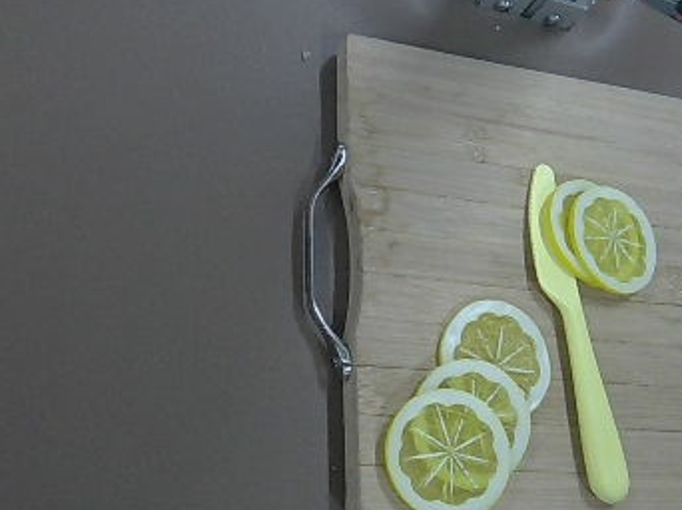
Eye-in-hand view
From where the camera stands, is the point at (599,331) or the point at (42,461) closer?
Comparing the point at (599,331) with the point at (42,461), the nearer to the camera is the point at (42,461).

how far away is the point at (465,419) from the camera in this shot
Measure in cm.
The point at (465,419) lies at roughly 41.3 cm from the camera.

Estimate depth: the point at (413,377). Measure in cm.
The z-distance from the camera to the point at (413,377) is 42.1 cm.

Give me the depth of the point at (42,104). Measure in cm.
The distance between the camera and the point at (42,104) comes out to 42.1 cm.

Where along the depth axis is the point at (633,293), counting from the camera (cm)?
The distance between the camera and the point at (633,293) comes out to 48.1 cm.

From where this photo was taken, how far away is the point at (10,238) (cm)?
From the viewpoint of this photo, the point at (10,238) is 39.6 cm away.

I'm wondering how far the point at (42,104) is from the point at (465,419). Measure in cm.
The actual distance between the point at (465,419) and the point at (42,104) is close to 23.7 cm.

